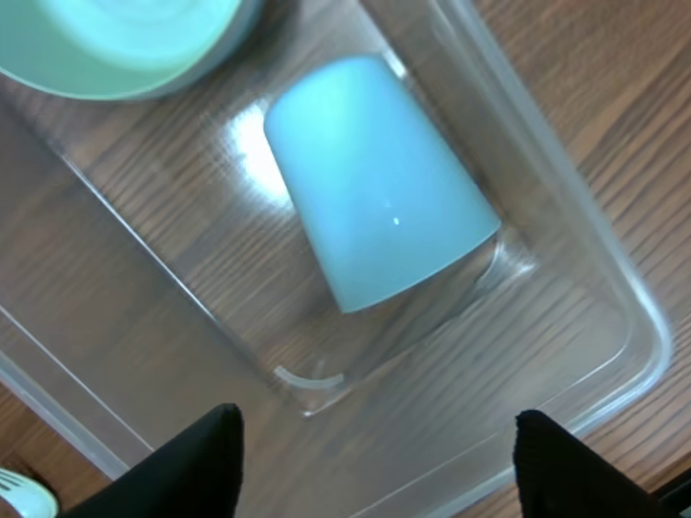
**Depth of the spot at pixel <64, 333> from the viewer?
A. 0.274 meters
B. 2.910 meters
C. 1.324 meters
D. 0.603 meters**
A

**Which of the spot at pixel <300, 402> and the spot at pixel <366, 151> is at the front, depth-wise?
A. the spot at pixel <366, 151>
B. the spot at pixel <300, 402>**
A

**In the actual world, the spot at pixel <136, 400> is how far from the spot at pixel <582, 78>?
A. 0.196 meters
B. 0.296 meters**
B

**Depth of the spot at pixel <136, 400> from the viewer?
A. 0.439 meters
B. 0.284 meters**
B

